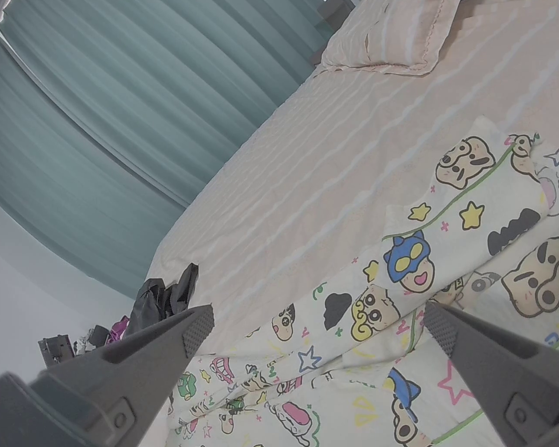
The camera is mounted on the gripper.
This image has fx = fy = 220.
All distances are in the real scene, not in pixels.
Pixel column 394, row 376 and pixel column 270, row 47 sit about 161.5cm from each other.
Judging by eye, pixel column 423, row 164 is 21.8cm from the camera.
Comparing pixel column 270, row 47 and pixel column 394, row 376, the more distant object is pixel column 270, row 47.
Relative to the camera, pixel column 178, row 286 is deeper than pixel column 308, row 336 by 33.8cm.
The distance from the camera to pixel column 248, row 54 comes out to 118.9cm.
